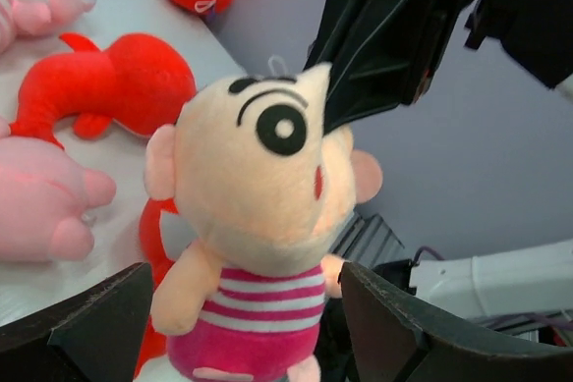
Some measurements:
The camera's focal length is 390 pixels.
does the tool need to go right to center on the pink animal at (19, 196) No
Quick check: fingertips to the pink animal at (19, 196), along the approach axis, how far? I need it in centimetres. 12.6 centimetres
